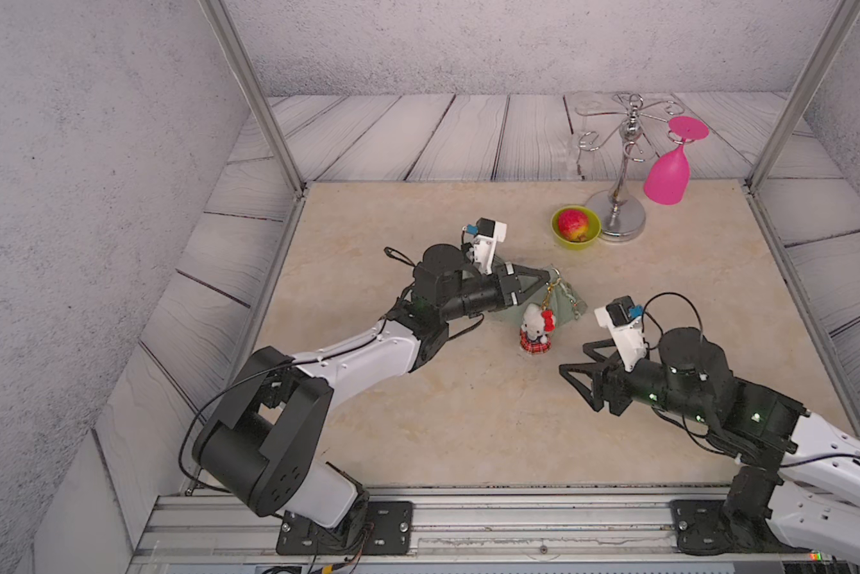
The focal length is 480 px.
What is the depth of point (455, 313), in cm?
71.9
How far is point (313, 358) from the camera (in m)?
0.500
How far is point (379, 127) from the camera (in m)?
1.142
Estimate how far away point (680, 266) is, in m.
1.068
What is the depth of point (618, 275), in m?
1.056
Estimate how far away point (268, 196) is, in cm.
112.0
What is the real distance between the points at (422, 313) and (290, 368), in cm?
21.5
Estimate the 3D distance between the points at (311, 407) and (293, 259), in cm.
72.0
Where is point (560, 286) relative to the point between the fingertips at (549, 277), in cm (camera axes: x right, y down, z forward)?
2.1, 1.8, 1.6
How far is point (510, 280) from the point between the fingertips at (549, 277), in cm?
7.8
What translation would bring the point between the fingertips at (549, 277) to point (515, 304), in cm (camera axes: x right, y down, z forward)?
-5.6, 3.6, -5.1
